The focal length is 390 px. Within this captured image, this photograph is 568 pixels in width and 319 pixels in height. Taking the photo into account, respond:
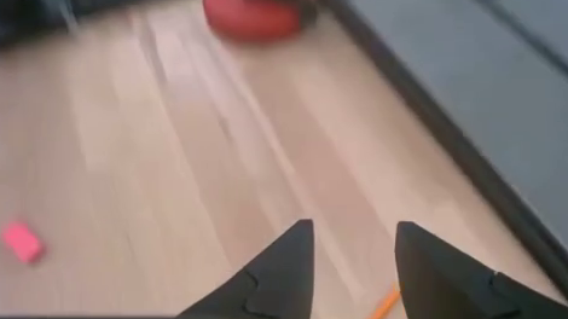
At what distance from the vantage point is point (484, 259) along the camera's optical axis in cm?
32.8

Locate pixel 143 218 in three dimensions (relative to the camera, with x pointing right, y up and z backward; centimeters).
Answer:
(-13.1, -5.6, -37.7)

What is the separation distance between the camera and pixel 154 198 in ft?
1.27

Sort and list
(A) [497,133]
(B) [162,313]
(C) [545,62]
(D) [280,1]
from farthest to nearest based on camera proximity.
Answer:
(C) [545,62] > (A) [497,133] > (D) [280,1] > (B) [162,313]

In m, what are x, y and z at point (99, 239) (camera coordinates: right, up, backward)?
(-0.167, -0.074, -0.368)

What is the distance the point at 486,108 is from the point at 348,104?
4.221 ft

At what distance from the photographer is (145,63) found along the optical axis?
49.3 cm

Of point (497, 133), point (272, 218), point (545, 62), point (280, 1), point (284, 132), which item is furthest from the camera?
point (545, 62)

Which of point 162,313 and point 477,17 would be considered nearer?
point 162,313

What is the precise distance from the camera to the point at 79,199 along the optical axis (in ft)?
1.29

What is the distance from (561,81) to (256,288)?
1906 mm

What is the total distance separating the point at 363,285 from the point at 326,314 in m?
0.04

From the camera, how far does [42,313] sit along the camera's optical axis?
1.098ft

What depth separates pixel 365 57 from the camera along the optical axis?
1.555ft

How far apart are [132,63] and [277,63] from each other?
0.577 ft

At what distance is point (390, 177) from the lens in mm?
381

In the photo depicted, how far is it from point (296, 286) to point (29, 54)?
56.3 centimetres

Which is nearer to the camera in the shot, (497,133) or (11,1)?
(11,1)

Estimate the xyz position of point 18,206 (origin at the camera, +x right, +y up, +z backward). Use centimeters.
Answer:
(-25.4, -4.5, -39.4)

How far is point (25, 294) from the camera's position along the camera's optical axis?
345mm

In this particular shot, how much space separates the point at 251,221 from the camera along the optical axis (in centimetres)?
36.6

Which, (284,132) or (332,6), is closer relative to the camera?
(284,132)

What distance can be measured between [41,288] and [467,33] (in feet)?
6.08
